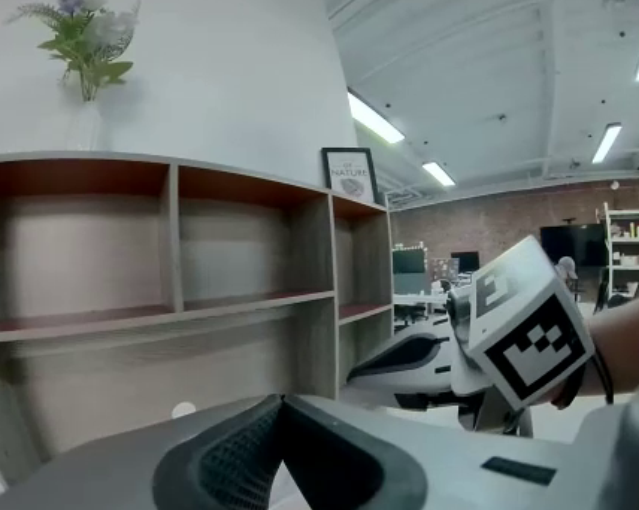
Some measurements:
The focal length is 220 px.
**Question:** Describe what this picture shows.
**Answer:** A gripper is in front of a mostly empty wooden shelving unit with a vase of flowers and a framed print on top, while another gripper bearing a black-and-white marker cube is at the right, with an office-like room behind.

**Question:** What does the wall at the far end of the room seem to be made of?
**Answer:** The far wall seems to be made of brick.

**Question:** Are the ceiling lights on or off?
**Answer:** They are on.

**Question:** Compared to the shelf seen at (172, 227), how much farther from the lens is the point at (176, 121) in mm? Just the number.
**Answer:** 135

